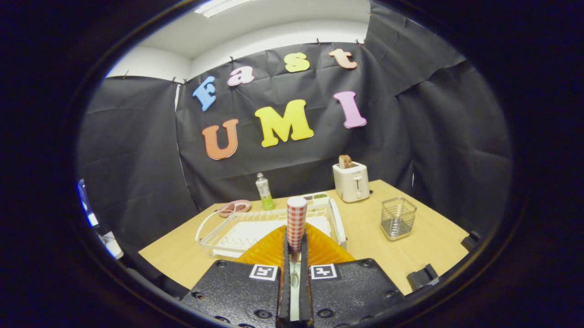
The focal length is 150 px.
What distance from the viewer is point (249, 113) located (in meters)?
0.921

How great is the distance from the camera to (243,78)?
870 millimetres

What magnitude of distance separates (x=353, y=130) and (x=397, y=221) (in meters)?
0.805

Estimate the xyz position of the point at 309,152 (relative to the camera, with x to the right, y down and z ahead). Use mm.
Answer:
(83, -114, 948)

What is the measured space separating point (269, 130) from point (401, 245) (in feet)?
3.177

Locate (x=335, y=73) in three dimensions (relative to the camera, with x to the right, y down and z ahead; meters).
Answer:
(0.301, -0.833, 0.867)

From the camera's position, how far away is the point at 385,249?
23.8 centimetres

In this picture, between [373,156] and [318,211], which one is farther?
[373,156]

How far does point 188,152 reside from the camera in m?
0.929

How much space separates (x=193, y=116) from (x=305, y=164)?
100.0cm

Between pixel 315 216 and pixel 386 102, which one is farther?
pixel 386 102

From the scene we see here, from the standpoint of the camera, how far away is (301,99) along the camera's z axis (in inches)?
35.84

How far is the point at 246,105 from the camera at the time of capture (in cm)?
91.1

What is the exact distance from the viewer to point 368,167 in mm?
952

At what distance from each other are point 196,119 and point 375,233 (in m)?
1.338

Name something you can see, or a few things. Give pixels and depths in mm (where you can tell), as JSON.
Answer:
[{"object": "wire basket", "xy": [398, 218]}, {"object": "table", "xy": [424, 246]}, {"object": "small bottle", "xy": [264, 192], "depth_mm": 712}, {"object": "ribbed orange plate", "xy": [269, 250], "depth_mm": 85}, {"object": "white wire dish rack", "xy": [237, 230]}, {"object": "white toaster", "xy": [351, 181], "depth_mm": 595}]

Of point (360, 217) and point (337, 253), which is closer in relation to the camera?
point (337, 253)

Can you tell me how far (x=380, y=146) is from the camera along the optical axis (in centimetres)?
92.6
